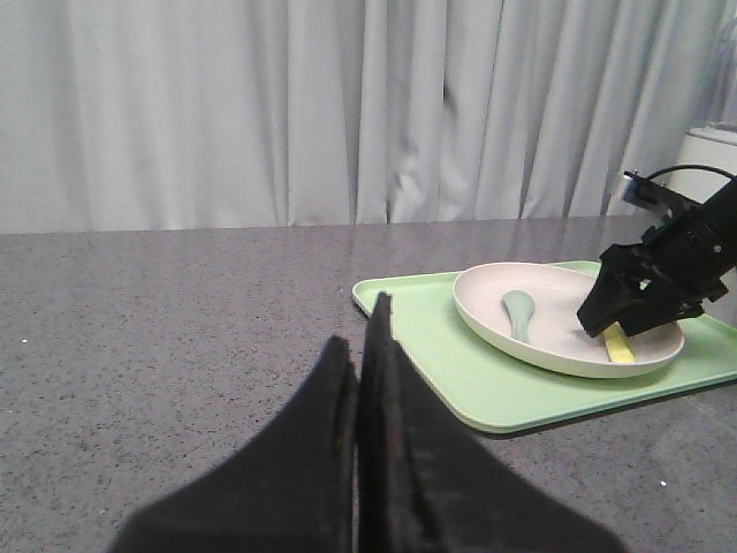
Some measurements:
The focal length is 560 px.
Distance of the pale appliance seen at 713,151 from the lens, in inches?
39.0 in from the camera.
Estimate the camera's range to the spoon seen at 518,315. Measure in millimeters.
It's 589 mm away.
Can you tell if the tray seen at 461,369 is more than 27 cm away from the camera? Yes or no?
yes
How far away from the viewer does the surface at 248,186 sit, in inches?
It's 31.9 in away.
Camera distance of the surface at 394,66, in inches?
Around 32.7 in.
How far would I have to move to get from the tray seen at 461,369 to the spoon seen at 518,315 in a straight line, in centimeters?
Just about 11.7 cm.
